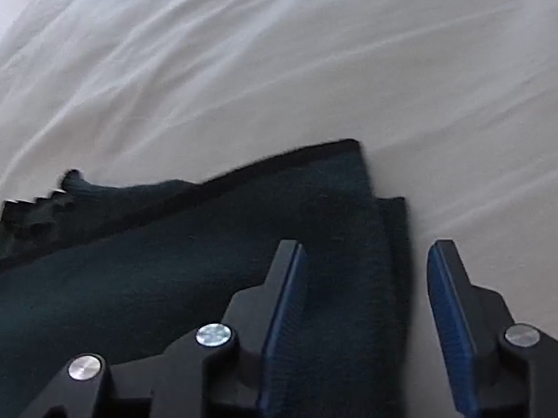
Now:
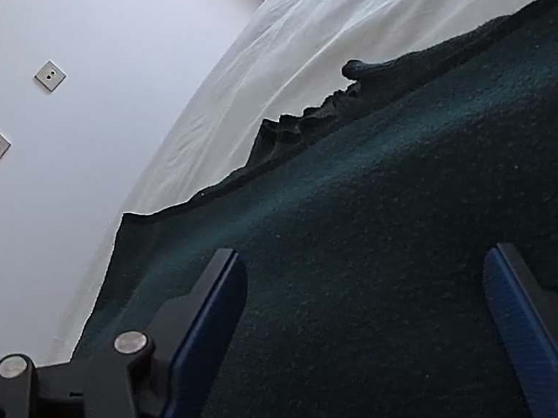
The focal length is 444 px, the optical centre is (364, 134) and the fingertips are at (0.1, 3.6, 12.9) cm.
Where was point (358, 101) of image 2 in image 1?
[70, 218]
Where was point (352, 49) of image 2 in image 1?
[76, 137]
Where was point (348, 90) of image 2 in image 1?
[64, 204]
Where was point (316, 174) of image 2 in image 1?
[38, 298]
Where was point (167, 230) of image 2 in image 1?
out of view
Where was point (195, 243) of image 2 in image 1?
out of view
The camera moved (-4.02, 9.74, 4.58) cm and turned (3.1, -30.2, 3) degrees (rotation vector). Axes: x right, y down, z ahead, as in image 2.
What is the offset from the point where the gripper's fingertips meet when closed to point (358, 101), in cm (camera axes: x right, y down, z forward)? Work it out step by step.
In image 1: (70, 218)
Lens distortion: too large to triangulate
Estimated depth ≈ 24.6 cm
Right of the camera = (x - centre x) · depth / focal length = (358 - 364) · 24.6 / 444 = -0.3 cm
Down from the camera = (y - centre y) · depth / focal length = (101 - 134) · 24.6 / 444 = -1.8 cm
Offset = (right, down, depth) - fingertips = (-0.3, -1.8, 24.6) - (0.1, 3.6, 12.9) = (-0.4, -5.4, 11.7) cm
Between the fingers? no
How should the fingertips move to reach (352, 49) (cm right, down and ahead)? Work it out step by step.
In image 1: (76, 137)
Lens distortion: large, but it has little effect on this depth
Without the rotation = (76, 137) rotated by (-3.1, 30.2, -3) degrees = (343, 166)
Parallax in y = 166 - 49 = 117 px
Pixels from centre = 166 - 134 = 32 px
Depth = (focal length · move down - pixels from centre · move ahead) / parallax = (444 · 9.74 - 32 · 4.58) / 117 = (4324.56 - 146.56) / 117 = 4178 / 117 = 35.7 cm
Right of the camera = (x - centre x) · depth / focal length = (352 - 364) · 35.7 / 444 = -1.0 cm
Down from the camera = (y - centre y) · depth / focal length = (49 - 134) · 35.7 / 444 = -6.8 cm
Offset = (right, down, depth) - fingertips = (-1.0, -6.8, 35.7) - (0.1, 3.6, 12.9) = (-1.1, -10.4, 22.8) cm
Between the fingers? no
